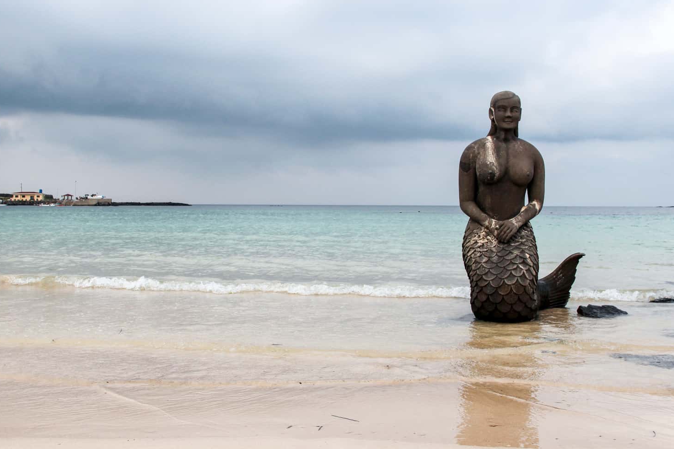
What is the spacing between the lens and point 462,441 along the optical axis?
116 inches

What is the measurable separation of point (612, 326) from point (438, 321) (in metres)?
1.92

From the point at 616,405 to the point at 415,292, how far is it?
230 inches

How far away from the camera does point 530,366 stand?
4.66 metres

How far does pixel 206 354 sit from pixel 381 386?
1799mm

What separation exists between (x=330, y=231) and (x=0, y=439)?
26.5 meters

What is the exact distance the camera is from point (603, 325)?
6672 millimetres

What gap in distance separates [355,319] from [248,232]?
69.5 feet

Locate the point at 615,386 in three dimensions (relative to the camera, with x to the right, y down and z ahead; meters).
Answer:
(1.95, 1.13, 4.08)

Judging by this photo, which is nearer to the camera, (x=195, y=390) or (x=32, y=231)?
(x=195, y=390)

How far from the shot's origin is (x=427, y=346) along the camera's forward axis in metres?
5.49

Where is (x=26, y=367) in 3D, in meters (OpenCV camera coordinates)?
(-2.47, 1.14, 4.62)

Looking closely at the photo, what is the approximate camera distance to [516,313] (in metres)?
6.53

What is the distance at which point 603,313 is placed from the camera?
7.32 m

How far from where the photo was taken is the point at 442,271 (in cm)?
1257

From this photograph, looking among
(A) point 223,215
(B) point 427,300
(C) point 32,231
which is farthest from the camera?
(A) point 223,215

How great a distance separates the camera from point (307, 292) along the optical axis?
9.58m

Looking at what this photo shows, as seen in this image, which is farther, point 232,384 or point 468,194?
point 468,194

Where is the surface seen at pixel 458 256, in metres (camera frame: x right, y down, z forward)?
(3.20, 0.86, 15.43)

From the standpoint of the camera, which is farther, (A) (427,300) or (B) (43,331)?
(A) (427,300)

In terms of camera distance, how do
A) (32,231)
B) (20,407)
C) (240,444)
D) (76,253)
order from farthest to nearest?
(32,231) → (76,253) → (20,407) → (240,444)

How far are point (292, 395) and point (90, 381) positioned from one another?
1.55m

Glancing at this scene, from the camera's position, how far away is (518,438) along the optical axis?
9.84 feet
